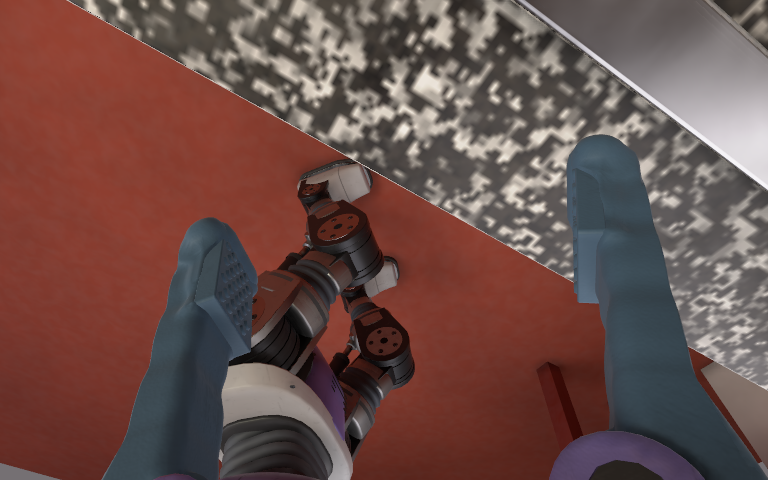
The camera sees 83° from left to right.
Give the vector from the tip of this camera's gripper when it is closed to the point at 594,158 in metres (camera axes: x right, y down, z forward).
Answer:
(0.049, -0.013, -0.027)

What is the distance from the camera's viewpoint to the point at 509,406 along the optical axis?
176.2 cm

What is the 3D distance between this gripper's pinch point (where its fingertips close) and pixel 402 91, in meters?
0.057

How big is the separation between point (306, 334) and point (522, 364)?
3.624 feet

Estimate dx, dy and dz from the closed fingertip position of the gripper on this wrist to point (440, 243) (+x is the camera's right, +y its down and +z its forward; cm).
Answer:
(16.7, 1.8, 117.0)

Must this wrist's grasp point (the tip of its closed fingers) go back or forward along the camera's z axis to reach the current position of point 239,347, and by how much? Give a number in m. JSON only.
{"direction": "back", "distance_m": 0.020}

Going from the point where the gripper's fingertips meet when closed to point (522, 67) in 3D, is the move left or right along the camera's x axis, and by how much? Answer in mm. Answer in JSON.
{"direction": "right", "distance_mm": 47}

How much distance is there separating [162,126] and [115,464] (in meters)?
1.227

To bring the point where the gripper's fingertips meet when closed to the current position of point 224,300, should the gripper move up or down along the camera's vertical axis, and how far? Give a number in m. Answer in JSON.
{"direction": "down", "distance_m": 0.023}

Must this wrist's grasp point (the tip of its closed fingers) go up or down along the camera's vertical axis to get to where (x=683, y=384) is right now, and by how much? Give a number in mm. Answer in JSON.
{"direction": "down", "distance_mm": 28}

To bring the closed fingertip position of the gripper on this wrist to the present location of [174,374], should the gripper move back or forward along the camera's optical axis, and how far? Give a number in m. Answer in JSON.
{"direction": "back", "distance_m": 0.047}

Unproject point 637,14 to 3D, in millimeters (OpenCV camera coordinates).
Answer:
(75, -67, 128)

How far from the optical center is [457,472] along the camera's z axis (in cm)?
208.3

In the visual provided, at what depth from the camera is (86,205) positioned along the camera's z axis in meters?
1.280

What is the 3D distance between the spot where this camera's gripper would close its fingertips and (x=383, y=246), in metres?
1.186

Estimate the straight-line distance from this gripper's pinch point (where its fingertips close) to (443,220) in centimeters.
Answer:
113.6

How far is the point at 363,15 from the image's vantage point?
149mm

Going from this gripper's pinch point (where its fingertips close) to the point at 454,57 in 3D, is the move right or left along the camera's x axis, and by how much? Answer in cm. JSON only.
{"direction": "right", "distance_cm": 2.2}

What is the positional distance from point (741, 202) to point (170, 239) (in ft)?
4.645

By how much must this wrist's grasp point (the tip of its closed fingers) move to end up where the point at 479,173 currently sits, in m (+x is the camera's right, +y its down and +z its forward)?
(0.037, -0.021, 0.047)
